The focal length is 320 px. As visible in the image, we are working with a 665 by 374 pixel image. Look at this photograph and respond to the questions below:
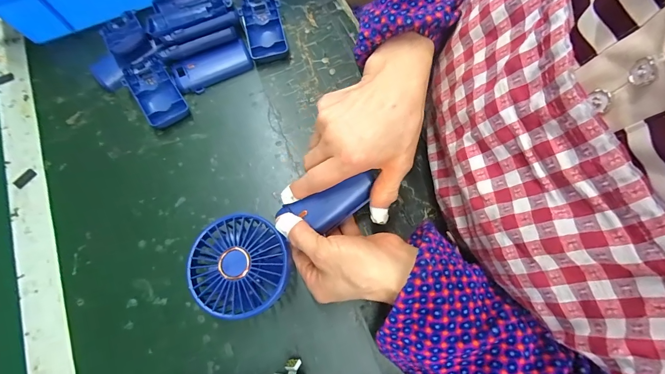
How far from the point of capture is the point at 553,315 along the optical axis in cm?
18.7

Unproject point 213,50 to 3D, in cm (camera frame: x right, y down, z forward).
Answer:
(-14.0, -16.1, 37.9)

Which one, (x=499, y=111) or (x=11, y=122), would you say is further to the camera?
(x=11, y=122)

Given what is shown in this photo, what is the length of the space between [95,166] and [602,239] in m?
0.443

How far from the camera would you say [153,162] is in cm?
35.4

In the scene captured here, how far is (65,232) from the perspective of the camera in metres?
0.329

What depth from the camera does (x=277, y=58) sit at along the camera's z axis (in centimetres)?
39.1

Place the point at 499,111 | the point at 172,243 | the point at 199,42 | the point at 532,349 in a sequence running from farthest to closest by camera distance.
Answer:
1. the point at 199,42
2. the point at 172,243
3. the point at 532,349
4. the point at 499,111

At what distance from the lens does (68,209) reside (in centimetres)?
33.7

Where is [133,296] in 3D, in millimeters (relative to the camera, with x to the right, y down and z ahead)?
(-191, 105, 308)

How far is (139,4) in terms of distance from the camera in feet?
1.340

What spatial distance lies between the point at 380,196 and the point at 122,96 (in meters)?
0.328

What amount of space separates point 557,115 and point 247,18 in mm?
368

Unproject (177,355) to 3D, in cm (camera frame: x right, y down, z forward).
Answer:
(-14.1, 15.3, 29.2)

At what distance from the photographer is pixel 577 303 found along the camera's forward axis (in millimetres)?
172

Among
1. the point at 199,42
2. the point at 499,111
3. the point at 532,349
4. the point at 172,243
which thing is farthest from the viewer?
the point at 199,42

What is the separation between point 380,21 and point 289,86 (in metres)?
0.160

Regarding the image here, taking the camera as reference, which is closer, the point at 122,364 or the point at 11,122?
the point at 122,364

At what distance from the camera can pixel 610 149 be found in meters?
0.153

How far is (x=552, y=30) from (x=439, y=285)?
6.49 inches

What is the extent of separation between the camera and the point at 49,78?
15.47 inches

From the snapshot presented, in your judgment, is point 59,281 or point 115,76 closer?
point 59,281

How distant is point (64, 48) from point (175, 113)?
190 millimetres
